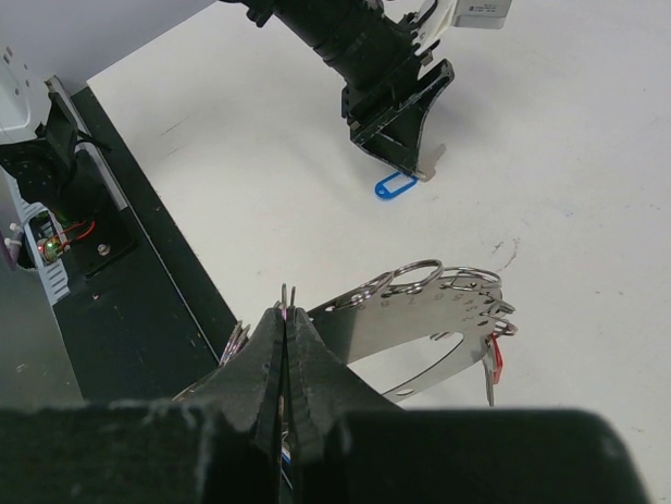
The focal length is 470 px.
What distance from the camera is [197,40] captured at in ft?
2.261

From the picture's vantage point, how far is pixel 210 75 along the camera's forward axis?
64.2 centimetres

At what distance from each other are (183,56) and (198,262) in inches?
14.33

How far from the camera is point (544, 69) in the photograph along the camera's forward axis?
54.0 cm

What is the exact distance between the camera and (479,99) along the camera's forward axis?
0.533 metres

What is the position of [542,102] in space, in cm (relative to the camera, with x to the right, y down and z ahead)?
(21.6, -15.7, 51.7)

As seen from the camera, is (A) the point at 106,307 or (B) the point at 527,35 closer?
(A) the point at 106,307

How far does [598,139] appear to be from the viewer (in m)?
0.482

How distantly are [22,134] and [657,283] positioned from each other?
0.577 metres

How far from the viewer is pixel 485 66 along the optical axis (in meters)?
0.557

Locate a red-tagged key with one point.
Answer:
[497, 358]

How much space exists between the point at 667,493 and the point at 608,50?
17.26 inches

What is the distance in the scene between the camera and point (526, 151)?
0.488 meters

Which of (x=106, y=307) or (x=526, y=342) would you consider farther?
(x=106, y=307)

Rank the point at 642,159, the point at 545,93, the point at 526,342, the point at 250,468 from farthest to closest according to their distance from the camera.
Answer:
the point at 545,93, the point at 642,159, the point at 526,342, the point at 250,468

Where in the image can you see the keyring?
[437,314]

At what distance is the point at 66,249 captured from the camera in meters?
0.524

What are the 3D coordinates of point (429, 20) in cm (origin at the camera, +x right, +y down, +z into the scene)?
(7.3, -18.4, 38.1)

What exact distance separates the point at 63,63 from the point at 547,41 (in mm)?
688
